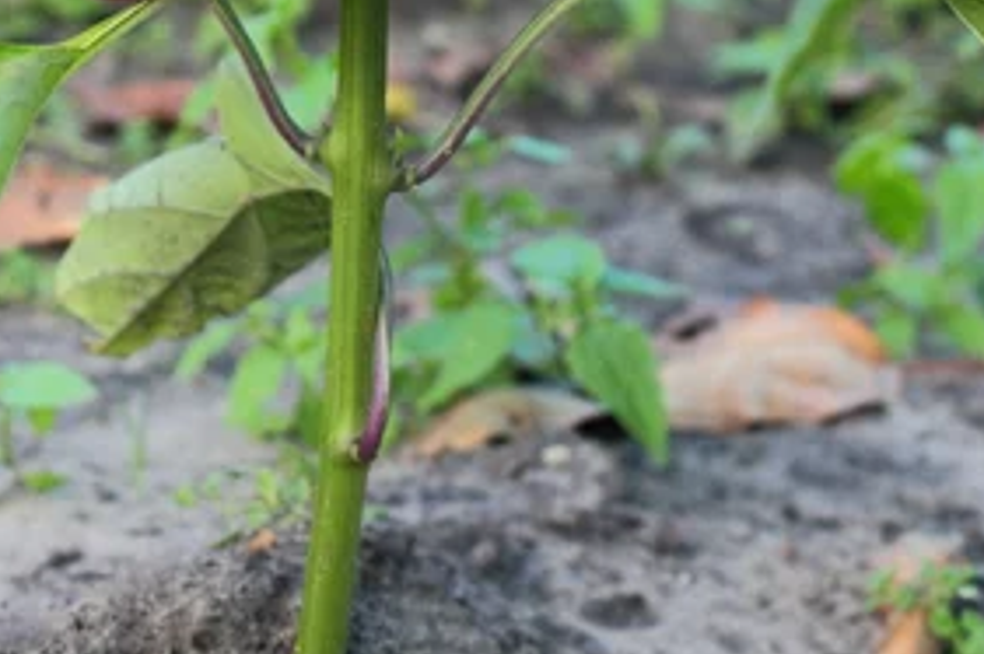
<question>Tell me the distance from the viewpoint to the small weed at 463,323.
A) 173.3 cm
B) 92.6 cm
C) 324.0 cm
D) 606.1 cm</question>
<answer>B) 92.6 cm</answer>
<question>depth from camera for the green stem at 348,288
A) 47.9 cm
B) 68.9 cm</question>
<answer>B) 68.9 cm</answer>
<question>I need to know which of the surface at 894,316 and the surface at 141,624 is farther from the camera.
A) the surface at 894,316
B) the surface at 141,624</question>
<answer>A) the surface at 894,316</answer>
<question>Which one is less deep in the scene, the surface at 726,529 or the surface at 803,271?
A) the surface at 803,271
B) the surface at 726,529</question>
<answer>B) the surface at 726,529</answer>
